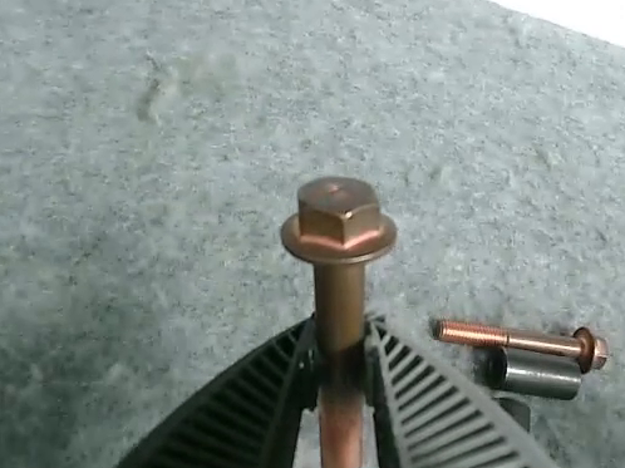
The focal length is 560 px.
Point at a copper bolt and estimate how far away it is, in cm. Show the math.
Position in the image: (586, 346)
Edge pixels: (445, 342), (606, 351)
Apparent size = √((606 - 445)² + (351 - 342)²) = 161 px
Physical size ≈ 6.8 cm
Depth = focal length × physical size / apparent size = 560 × 6.8 / 161 = 23.7 cm
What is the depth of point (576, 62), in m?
0.410
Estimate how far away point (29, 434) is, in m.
0.177
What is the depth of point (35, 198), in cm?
22.5
